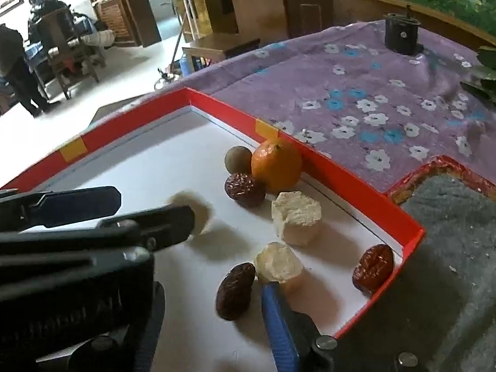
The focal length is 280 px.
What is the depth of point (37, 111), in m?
2.511
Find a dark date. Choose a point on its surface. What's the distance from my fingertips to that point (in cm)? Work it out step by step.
Where the fingertips would meet: at (210, 294), depth ≈ 12.9 cm
Dark date: at (235, 291), depth ≈ 13.0 cm
Forward = object depth - fingertip depth = 13.0 - 12.9 = 0.1 cm
Right of the fingertips ≈ 1.1 cm
Down from the fingertips ≈ -0.1 cm
Total distance = √(forward² + right² + down²) = √(0.1² + 1.1² + (-0.1)²) = 1.1 cm
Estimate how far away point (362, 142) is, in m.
0.205
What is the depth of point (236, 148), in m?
0.186
